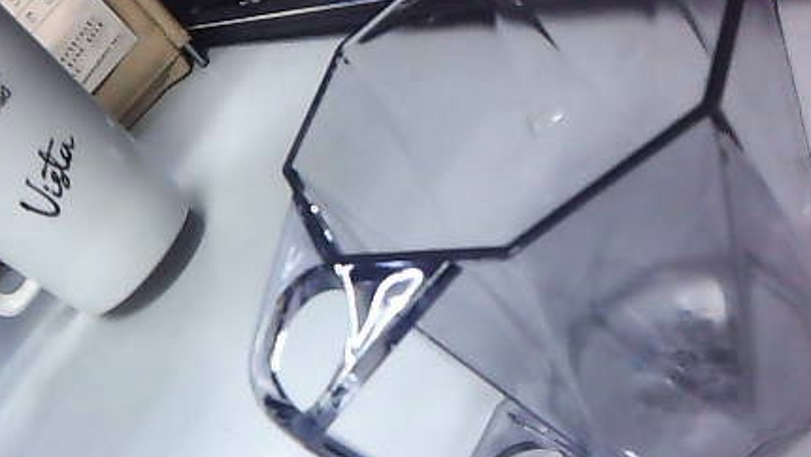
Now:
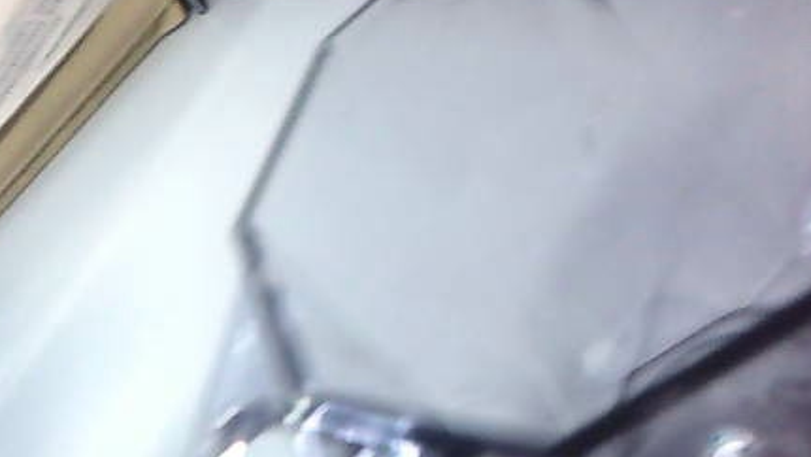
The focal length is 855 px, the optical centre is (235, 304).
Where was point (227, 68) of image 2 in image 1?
[229, 110]
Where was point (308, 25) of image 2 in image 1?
[300, 71]
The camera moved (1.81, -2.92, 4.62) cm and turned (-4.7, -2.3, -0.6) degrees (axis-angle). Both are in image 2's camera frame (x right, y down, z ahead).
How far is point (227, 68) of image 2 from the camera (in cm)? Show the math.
Same point in image 1: (229, 110)
Lens distortion: small
Corrected for the turn = (229, 110) rotated by (4.7, 2.3, 0.6) degrees = (266, 35)
Shift in x = 266 − 227 = 39 px
Pixels from centre = 266 − 235 = 31 px
Depth = (focal length × move right − pixels from centre × move ahead) / shift = (855 × 1.81 − 31 × 4.62) / 39 = (1547.55 − 143.22) / 39 = 1404.33 / 39 = 36.0 cm
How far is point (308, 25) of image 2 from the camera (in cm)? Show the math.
Same point in image 1: (300, 71)
Lens distortion: small
Corrected for the turn = (300, 71) rotated by (4.7, 2.3, 0.6) degrees = (340, -6)
Shift in x = 340 − 308 = 32 px
Pixels from centre = 340 − 235 = 105 px
Depth = (focal length × move right − pixels from centre × move ahead) / shift = (855 × 1.81 − 105 × 4.62) / 32 = (1547.55 − 485.1) / 32 = 1062.45 / 32 = 33.2 cm
